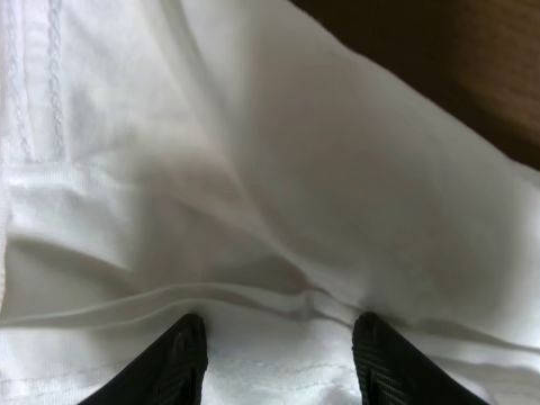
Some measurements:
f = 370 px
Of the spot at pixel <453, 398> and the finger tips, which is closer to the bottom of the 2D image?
the spot at pixel <453, 398>
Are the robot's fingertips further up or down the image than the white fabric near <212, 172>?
down
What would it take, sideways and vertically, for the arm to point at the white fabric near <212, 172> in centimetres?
1.8 cm to the left, 3.5 cm up
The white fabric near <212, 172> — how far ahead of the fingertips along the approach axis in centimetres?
2.4 cm
